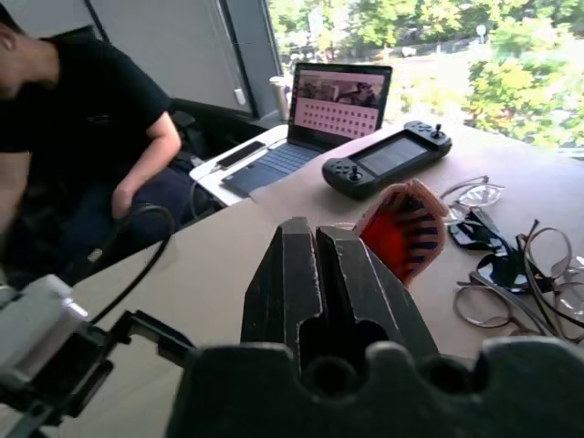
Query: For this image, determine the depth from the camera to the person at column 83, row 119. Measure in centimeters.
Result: 103.6 centimeters
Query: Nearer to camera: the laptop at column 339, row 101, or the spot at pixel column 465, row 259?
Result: The spot at pixel column 465, row 259
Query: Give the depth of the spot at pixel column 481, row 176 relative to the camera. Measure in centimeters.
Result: 53.4 centimeters
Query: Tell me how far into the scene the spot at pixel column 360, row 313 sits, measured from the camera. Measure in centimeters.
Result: 6.7 centimeters
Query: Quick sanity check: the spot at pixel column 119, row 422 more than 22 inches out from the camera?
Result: No
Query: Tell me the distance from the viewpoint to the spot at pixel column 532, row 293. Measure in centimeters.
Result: 35.1 centimeters
